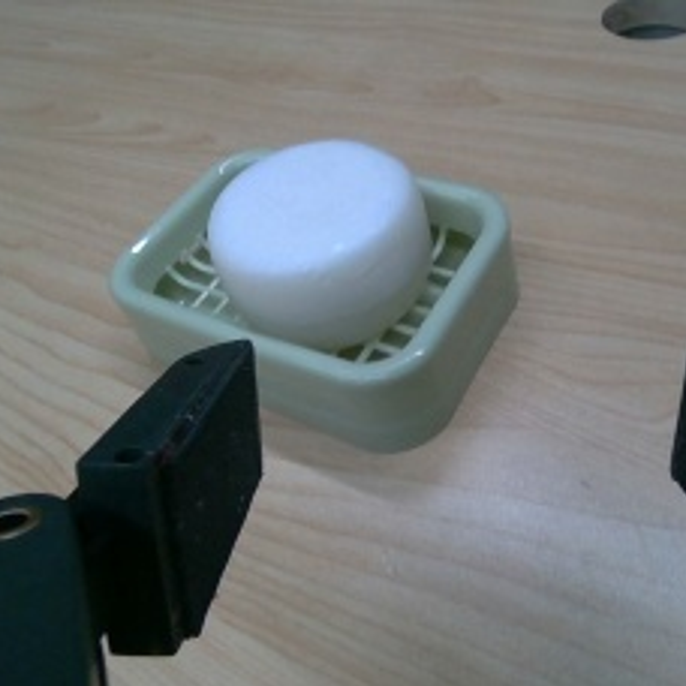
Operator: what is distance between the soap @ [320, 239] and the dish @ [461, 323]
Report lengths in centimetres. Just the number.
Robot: 4.6
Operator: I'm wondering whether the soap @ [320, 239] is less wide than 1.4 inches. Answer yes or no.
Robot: no
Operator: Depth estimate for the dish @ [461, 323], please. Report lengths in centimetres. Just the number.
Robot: 18.5
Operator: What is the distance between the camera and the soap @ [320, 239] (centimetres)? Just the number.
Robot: 18.0
